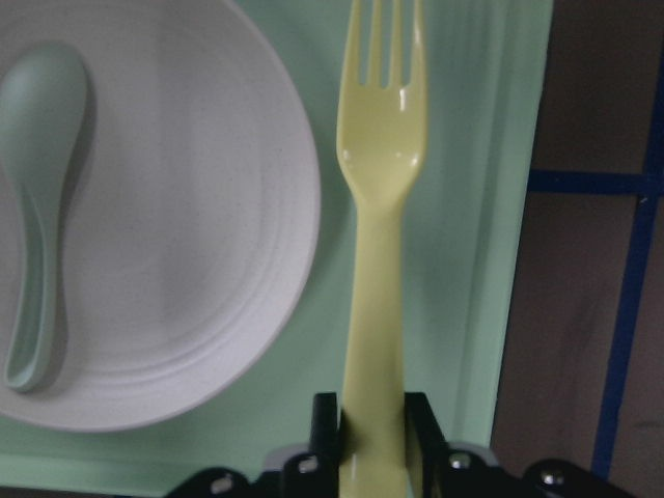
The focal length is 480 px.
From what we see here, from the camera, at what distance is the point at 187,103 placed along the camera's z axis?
20.9 cm

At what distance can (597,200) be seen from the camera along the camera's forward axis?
22.3cm

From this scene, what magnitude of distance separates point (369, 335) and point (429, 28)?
0.138 meters

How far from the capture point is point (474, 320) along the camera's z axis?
229 mm

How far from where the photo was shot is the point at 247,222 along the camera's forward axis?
8.59 inches

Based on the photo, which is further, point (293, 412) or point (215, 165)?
point (293, 412)

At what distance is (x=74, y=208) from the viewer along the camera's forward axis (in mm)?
216

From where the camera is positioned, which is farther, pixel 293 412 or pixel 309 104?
pixel 293 412

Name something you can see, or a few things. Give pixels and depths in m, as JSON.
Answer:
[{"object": "plate", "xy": [198, 240], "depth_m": 0.220}, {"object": "fork", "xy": [380, 186], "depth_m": 0.162}]

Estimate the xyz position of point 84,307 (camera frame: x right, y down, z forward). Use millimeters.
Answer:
(-116, 27, 225)

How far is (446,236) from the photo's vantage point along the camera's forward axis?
0.732 ft

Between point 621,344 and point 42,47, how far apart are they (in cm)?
29.8

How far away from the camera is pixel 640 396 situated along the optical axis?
9.49 inches

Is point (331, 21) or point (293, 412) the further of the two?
point (293, 412)

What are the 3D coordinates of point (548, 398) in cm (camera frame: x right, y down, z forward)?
(10.8, 7.4, 24.1)

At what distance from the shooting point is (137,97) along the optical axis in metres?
0.209

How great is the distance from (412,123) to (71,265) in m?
0.165

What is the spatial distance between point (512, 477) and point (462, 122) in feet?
0.492
